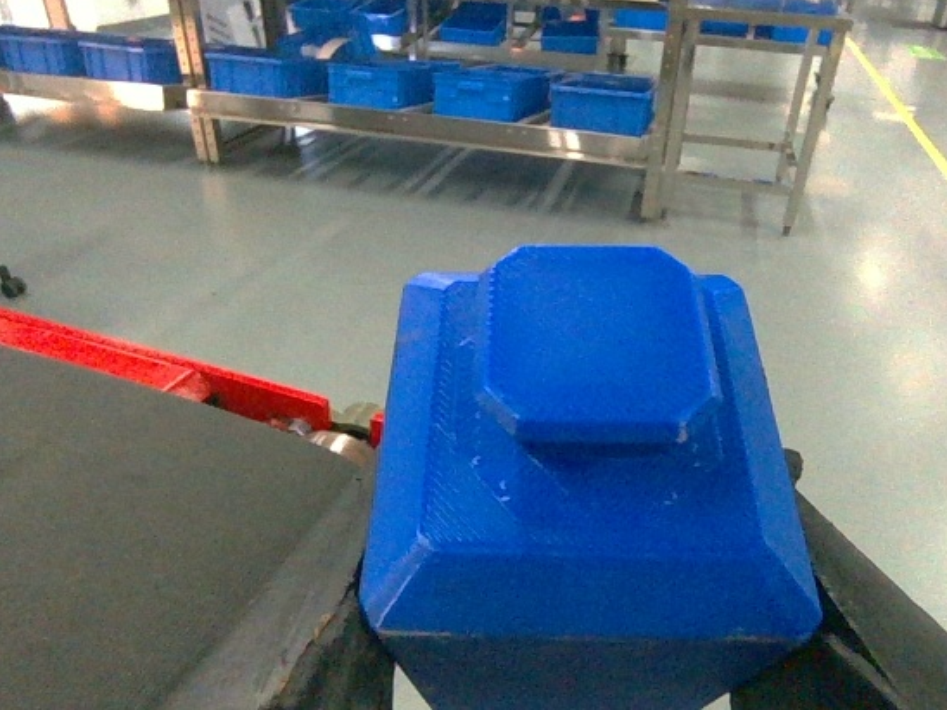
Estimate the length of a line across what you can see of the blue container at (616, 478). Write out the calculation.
Actual size ≈ 4.1 cm
Endpoints: (379, 478), (788, 478)
Size in the image = 788 - 379 = 409 px
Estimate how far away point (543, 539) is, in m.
0.062
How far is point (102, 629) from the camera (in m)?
0.318
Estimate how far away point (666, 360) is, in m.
0.065
